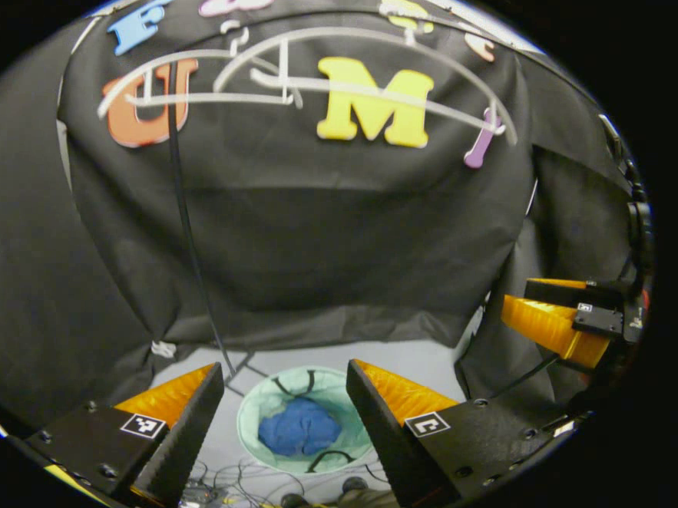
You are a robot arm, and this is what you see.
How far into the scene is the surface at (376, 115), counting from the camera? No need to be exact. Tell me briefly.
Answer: In this image, the depth of the surface at (376, 115) is roughly 22 inches.
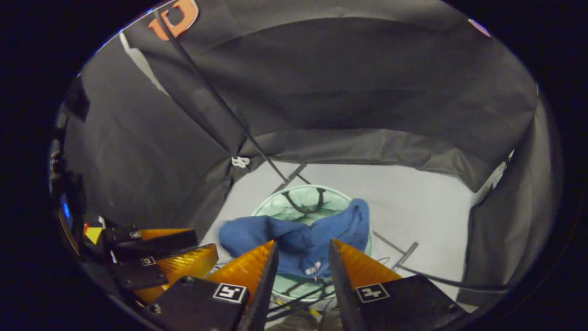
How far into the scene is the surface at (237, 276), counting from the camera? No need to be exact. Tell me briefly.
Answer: In this image, the depth of the surface at (237, 276) is roughly 3 inches.
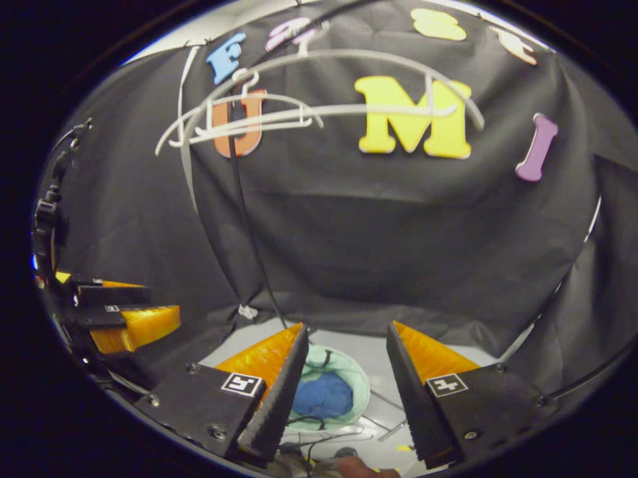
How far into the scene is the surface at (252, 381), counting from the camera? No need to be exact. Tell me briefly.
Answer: In this image, the depth of the surface at (252, 381) is roughly 3 inches.
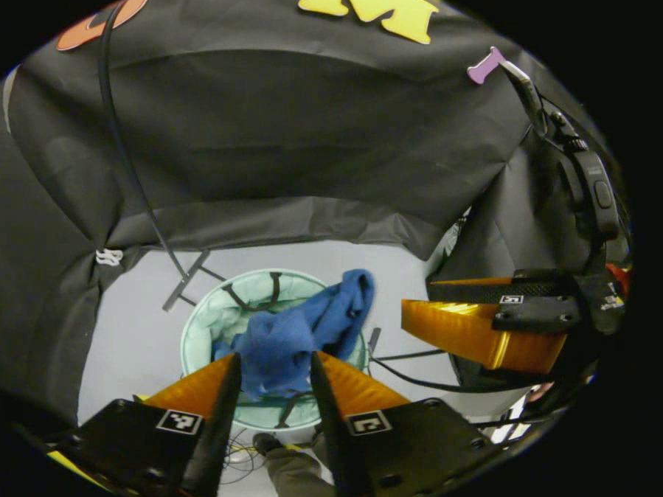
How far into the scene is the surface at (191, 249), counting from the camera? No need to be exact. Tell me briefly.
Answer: In this image, the depth of the surface at (191, 249) is roughly 29 inches.
